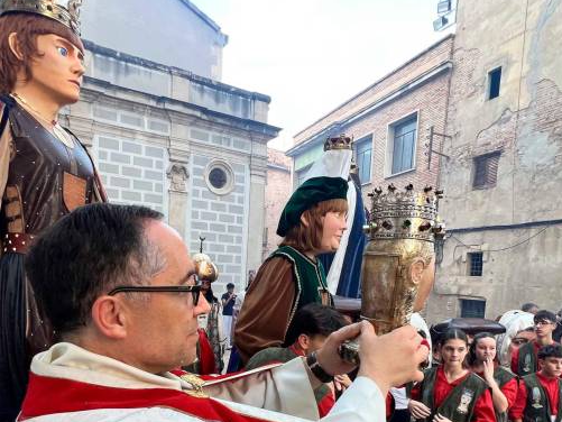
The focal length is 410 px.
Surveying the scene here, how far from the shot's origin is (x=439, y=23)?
671 inches

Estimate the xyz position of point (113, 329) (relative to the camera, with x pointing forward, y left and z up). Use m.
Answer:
(1.12, 0.45, -0.32)

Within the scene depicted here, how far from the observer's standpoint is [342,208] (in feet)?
8.81

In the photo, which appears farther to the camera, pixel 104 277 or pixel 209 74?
pixel 209 74

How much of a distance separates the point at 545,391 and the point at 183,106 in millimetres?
9794

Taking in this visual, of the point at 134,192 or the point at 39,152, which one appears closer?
the point at 39,152

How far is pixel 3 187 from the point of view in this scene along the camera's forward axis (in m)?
2.05

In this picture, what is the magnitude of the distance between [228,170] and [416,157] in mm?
9351

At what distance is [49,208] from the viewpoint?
7.08 ft

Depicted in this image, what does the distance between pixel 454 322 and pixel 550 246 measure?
333 inches

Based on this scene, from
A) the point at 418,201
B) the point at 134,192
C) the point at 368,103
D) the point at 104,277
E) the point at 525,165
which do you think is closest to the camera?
the point at 104,277

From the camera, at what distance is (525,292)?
39.4ft

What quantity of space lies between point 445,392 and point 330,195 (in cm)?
229

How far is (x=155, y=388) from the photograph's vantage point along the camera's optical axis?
1.01m

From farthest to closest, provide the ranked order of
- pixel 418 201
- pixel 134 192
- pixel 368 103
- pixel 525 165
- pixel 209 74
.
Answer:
pixel 368 103 > pixel 209 74 > pixel 525 165 > pixel 134 192 > pixel 418 201

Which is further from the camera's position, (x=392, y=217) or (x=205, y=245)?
(x=205, y=245)

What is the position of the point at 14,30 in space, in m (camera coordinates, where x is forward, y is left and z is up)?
(2.27, 1.42, 0.96)

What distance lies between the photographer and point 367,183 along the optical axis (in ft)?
69.1

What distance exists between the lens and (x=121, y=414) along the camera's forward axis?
2.97ft

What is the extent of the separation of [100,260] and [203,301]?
1.12 ft

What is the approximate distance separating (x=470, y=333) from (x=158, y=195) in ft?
26.7

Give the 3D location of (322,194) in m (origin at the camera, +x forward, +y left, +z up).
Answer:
(2.67, -0.28, 0.11)

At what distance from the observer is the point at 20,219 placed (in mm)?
2124
